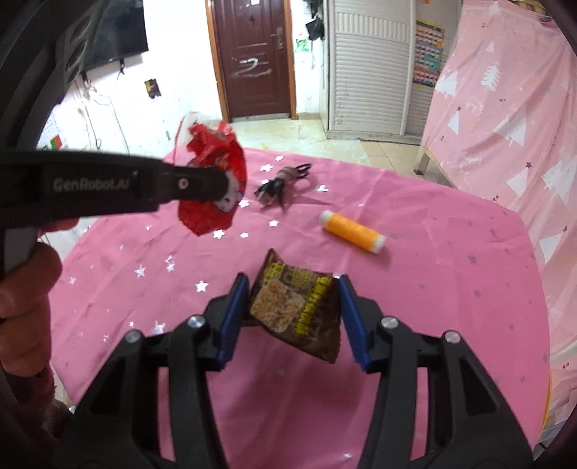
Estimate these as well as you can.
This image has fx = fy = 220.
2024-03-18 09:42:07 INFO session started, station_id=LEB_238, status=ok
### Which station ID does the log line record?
The log line records the station ID LEB_238.

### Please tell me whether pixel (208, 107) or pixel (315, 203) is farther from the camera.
pixel (208, 107)

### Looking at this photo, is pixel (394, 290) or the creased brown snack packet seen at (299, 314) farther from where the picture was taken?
pixel (394, 290)

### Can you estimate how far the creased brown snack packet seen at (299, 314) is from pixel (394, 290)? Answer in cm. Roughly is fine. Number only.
9

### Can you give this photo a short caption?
Gripper reaching across a pink starry table

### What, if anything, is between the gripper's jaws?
a shiny brown and gold wrapper

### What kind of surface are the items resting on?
They are on a pink surface decorated with small white stars.

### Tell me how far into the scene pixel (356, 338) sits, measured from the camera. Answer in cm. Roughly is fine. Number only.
8

